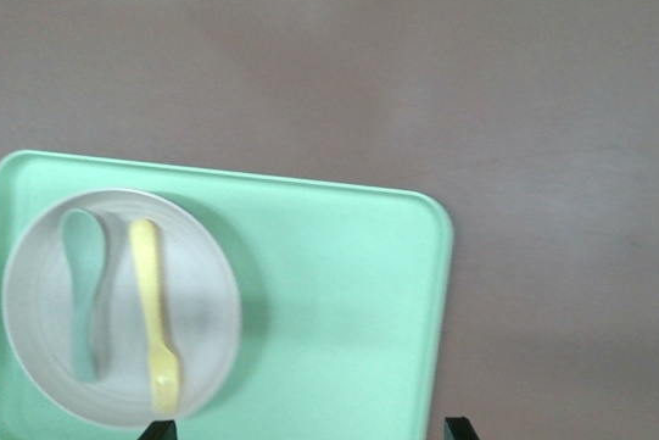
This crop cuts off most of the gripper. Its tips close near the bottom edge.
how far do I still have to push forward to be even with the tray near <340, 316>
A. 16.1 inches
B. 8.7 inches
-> B.
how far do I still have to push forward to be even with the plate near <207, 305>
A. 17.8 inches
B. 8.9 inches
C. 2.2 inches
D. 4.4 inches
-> B.
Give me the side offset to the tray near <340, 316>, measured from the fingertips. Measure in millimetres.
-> 11 millimetres to the right
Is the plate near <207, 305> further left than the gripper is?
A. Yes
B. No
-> A.
